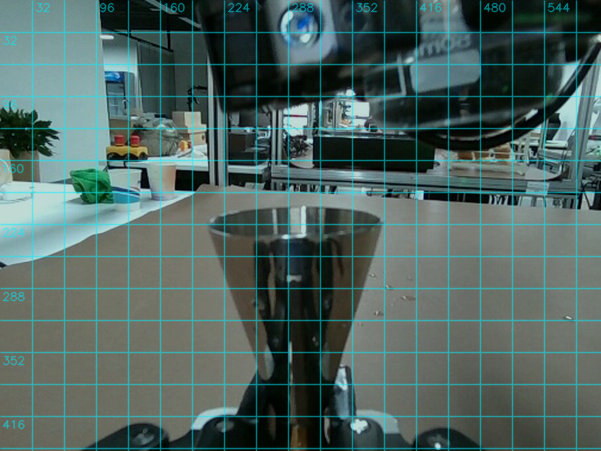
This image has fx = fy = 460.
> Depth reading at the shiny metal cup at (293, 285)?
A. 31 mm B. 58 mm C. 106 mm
C.
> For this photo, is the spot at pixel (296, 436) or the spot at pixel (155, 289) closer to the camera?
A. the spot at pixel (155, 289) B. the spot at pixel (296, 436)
B.
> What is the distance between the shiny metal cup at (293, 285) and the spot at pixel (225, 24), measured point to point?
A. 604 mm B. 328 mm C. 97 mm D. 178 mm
C.
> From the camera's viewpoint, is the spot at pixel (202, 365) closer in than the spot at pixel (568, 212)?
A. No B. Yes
B.
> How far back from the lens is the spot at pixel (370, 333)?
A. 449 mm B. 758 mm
A.
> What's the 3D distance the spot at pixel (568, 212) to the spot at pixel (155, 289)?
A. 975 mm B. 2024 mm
A.
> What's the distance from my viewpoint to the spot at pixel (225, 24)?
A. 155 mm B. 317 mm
A.
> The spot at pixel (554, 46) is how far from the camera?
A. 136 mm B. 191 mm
A.
